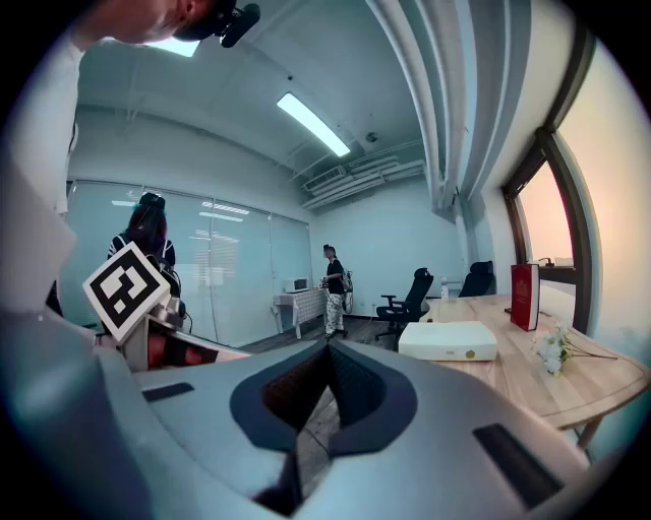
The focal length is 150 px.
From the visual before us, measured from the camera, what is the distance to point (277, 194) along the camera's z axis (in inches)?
119.76

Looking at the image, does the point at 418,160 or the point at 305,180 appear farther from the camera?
the point at 305,180

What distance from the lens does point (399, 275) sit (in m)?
2.733

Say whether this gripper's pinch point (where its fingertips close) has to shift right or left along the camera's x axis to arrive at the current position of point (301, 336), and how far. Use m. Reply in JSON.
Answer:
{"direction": "left", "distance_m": 0.448}

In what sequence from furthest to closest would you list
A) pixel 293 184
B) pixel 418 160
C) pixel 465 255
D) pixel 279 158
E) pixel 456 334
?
pixel 293 184, pixel 279 158, pixel 418 160, pixel 465 255, pixel 456 334

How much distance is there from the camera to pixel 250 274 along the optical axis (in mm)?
2504

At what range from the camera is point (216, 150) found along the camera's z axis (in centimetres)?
201.0

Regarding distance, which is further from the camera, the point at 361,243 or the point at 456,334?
the point at 361,243

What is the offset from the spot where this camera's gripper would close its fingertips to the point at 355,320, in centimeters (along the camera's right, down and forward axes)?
(59.1, 116.2, 302.8)

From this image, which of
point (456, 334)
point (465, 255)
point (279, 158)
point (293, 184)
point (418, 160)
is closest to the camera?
point (456, 334)

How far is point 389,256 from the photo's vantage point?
9.382 feet

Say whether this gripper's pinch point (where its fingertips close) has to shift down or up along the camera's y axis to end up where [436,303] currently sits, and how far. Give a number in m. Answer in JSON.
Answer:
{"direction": "down", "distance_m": 0.278}

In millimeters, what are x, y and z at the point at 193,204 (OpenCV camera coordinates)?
(-2044, -899, 1813)

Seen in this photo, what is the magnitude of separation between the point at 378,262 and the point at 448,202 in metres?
1.633

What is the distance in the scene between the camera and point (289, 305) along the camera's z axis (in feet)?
8.275

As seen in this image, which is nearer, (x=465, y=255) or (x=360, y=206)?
(x=465, y=255)

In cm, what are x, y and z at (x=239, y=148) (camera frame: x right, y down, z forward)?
(-173.7, -225.9, 235.2)

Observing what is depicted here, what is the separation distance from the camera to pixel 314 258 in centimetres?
375.5

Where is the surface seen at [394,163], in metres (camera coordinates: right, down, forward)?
(1.158, -1.769, 2.292)

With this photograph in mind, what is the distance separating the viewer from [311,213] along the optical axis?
383.6cm

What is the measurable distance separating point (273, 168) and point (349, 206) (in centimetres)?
193.3

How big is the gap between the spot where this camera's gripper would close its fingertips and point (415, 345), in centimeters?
48.9

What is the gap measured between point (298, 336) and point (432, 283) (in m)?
2.471

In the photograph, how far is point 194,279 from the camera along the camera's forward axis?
70.74 inches

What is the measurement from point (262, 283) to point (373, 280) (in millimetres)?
2155

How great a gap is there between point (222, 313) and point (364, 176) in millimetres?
3421

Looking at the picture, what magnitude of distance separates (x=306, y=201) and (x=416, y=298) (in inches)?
127.78
